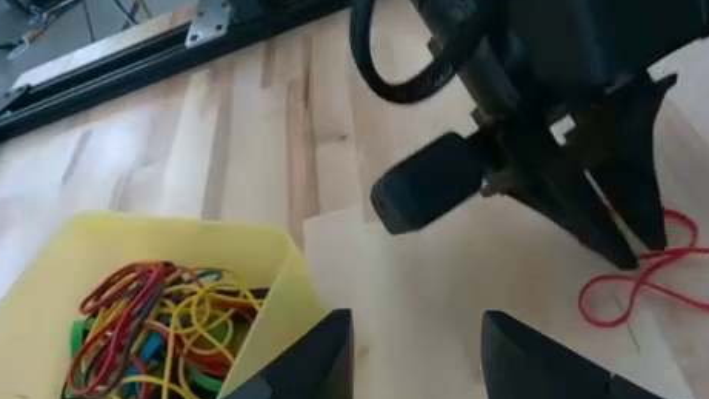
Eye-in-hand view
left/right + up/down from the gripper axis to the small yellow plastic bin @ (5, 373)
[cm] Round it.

Left 23 centimetres; down 12 centimetres.

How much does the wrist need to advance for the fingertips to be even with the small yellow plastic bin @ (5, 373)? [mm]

153 millimetres.

